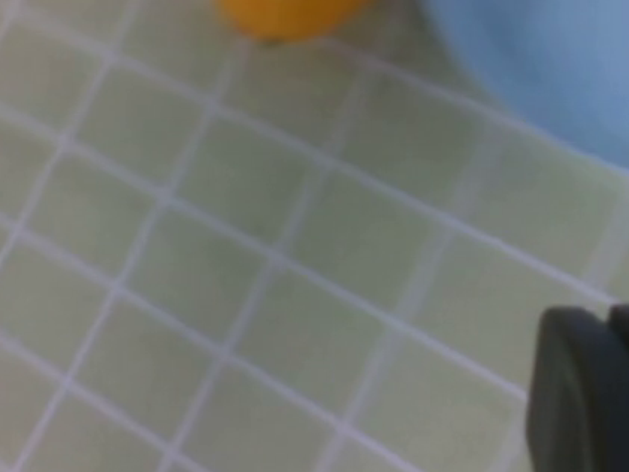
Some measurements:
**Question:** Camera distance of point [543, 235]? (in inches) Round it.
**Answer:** Roughly 12 inches.

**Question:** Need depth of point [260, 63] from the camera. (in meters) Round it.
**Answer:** Around 0.35 meters.

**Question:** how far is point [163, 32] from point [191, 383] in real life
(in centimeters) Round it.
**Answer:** Looks like 14 centimeters.

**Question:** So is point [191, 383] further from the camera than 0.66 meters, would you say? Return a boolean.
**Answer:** False

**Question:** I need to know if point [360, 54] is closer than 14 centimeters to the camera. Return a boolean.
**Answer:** False

